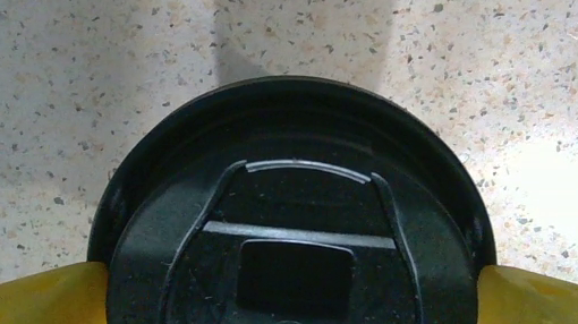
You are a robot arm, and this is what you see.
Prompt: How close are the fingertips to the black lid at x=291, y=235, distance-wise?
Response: 1.7 cm

